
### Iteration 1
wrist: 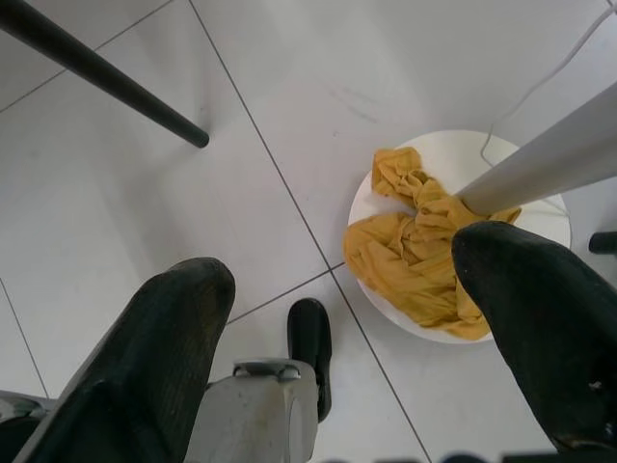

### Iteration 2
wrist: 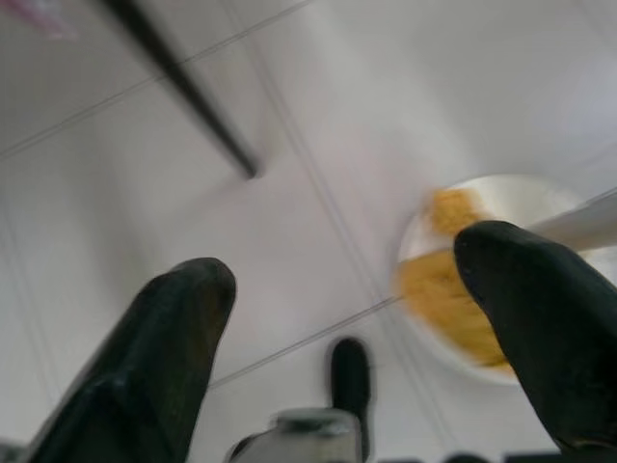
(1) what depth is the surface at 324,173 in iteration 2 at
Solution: 0.687 meters
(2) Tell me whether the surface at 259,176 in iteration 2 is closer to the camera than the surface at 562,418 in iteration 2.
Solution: Nope
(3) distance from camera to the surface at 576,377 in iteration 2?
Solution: 0.064 meters
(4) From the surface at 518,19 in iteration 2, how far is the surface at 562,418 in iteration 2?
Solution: 0.963 meters
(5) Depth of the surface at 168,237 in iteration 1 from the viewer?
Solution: 0.667 meters
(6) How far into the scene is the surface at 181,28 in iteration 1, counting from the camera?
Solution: 0.698 meters
